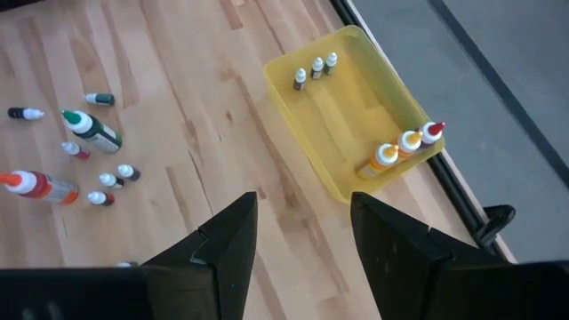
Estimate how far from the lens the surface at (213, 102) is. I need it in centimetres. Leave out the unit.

50.5

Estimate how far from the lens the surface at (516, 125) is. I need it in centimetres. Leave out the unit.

147.5

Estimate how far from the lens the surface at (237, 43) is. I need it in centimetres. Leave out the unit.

54.3

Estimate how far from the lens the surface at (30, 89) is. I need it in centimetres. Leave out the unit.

49.7

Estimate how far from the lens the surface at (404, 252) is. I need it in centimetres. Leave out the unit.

7.5

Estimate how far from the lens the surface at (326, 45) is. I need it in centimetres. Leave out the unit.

49.1

